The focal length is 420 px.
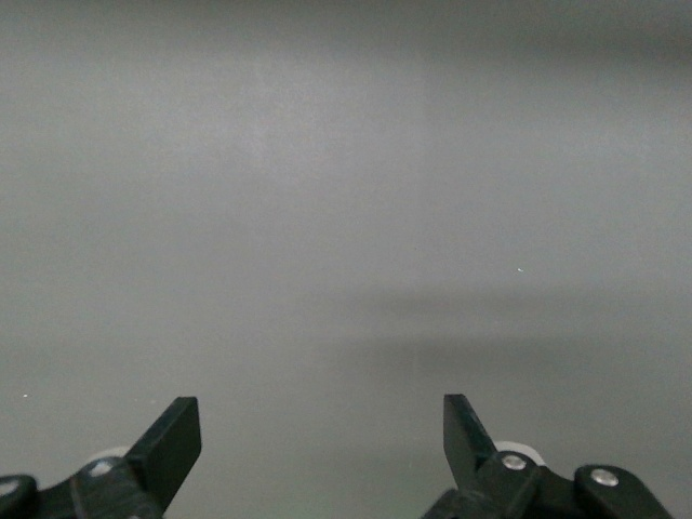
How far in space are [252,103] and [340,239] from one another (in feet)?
0.681

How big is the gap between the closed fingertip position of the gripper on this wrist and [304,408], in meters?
0.468

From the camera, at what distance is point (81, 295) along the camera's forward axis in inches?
22.86

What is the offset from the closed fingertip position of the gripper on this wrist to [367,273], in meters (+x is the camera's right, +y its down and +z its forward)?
(0.034, -0.050, 0.405)

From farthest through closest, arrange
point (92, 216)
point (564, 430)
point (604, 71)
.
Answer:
point (564, 430) → point (92, 216) → point (604, 71)

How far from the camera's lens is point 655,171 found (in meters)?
0.541

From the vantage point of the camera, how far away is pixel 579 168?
54.2 cm

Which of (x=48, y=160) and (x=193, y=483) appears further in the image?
(x=193, y=483)

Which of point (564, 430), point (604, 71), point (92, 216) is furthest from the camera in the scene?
point (564, 430)

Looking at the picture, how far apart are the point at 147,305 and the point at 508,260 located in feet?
1.643

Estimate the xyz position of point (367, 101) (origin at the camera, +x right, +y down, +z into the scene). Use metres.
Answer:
(0.022, -0.207, 0.531)

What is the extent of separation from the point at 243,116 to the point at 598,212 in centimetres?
48.1

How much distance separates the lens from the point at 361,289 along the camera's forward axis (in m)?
0.573

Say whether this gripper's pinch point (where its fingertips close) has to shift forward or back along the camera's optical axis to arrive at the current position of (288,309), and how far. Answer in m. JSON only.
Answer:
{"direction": "forward", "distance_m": 0.416}

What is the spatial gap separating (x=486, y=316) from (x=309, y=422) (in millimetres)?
294

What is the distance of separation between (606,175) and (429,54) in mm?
277

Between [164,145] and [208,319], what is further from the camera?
[208,319]

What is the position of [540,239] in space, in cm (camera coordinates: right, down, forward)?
(25.5, -3.3, 55.9)

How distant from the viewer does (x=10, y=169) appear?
1.808 feet

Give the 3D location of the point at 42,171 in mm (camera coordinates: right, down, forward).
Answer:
(-407, -123, 551)

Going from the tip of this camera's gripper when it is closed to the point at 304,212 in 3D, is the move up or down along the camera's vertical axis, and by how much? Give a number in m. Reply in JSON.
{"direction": "up", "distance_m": 0.131}

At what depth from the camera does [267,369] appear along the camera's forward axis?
59.6 centimetres

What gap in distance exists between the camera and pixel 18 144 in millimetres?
545

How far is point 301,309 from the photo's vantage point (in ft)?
1.902

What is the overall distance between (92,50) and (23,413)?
523mm

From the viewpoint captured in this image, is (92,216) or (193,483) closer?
(92,216)

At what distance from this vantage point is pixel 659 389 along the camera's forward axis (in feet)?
1.947
